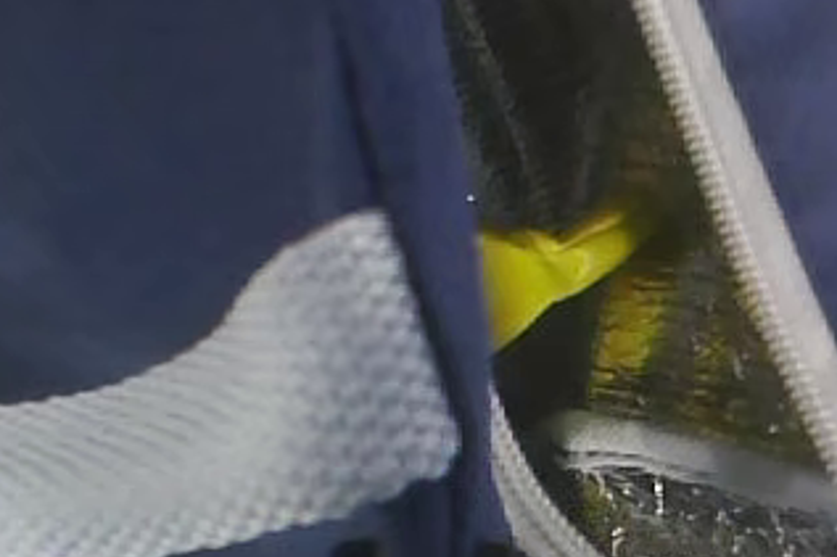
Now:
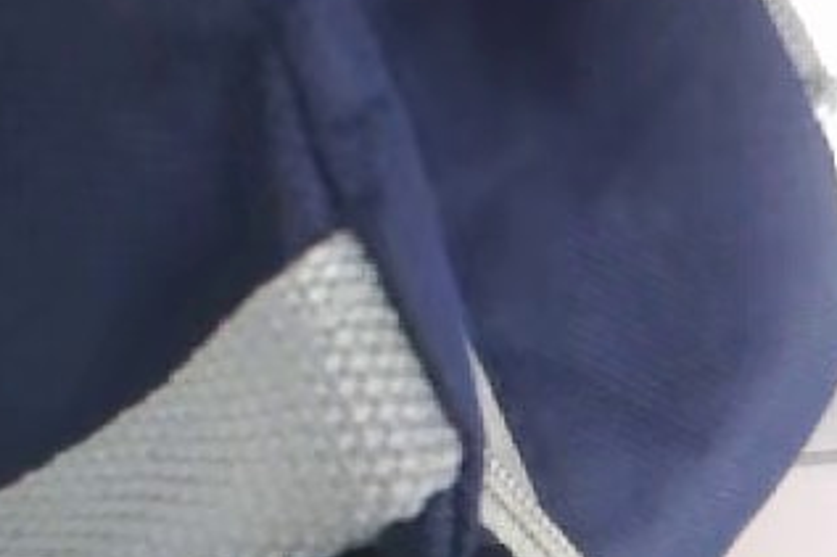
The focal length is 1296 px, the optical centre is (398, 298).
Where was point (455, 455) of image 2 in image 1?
moved
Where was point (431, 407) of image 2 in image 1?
moved
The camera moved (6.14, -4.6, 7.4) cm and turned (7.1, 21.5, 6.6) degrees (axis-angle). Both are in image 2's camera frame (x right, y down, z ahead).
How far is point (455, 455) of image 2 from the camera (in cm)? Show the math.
In image 1: it moved, so can't triangulate
Depth ≈ 10.3 cm
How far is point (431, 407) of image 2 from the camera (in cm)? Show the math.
In image 1: it moved, so can't triangulate
Depth ≈ 10.3 cm
